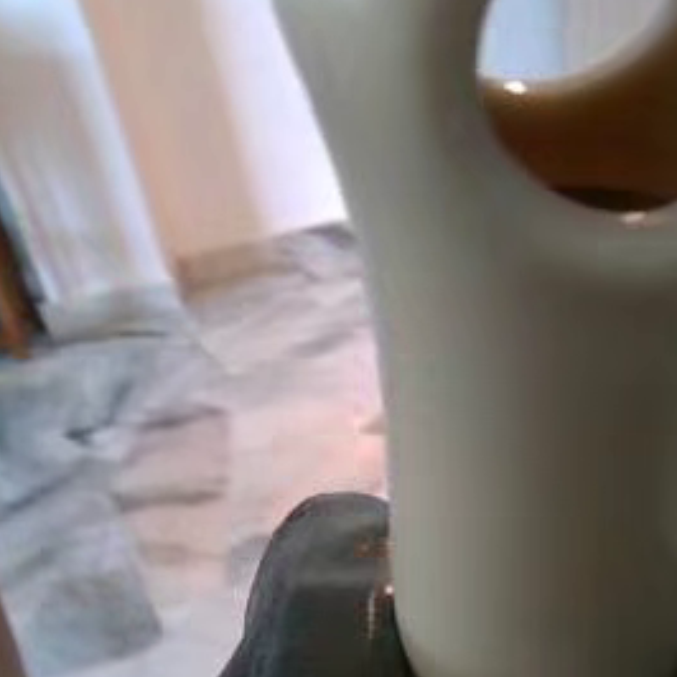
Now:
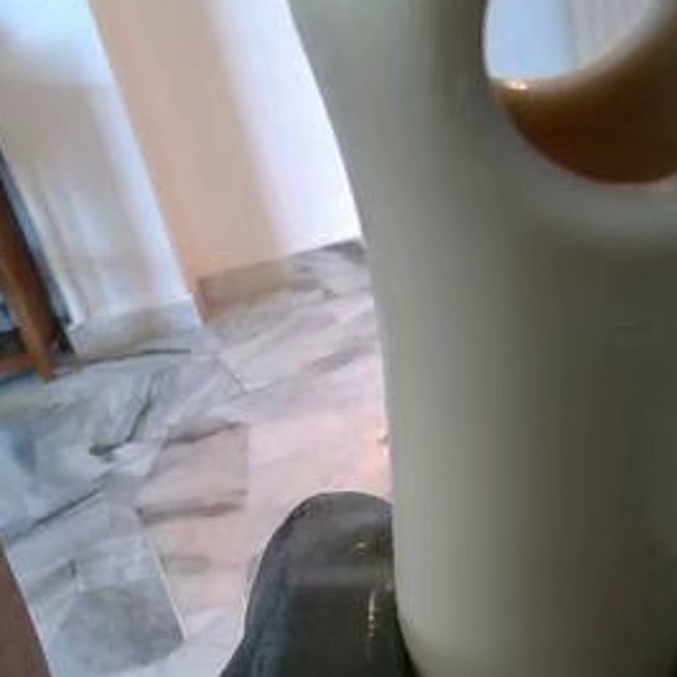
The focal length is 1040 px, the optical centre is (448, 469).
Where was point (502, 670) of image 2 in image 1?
on the gripper
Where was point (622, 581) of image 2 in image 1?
on the gripper
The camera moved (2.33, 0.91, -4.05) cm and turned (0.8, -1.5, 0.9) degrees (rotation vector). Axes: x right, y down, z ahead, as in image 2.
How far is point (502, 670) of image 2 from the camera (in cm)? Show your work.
Same point in image 1: it moves with the camera, so can't triangulate
Depth by eye ≈ 6.5 cm
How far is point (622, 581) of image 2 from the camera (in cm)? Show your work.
Same point in image 1: it moves with the camera, so can't triangulate
Depth by eye ≈ 6.2 cm
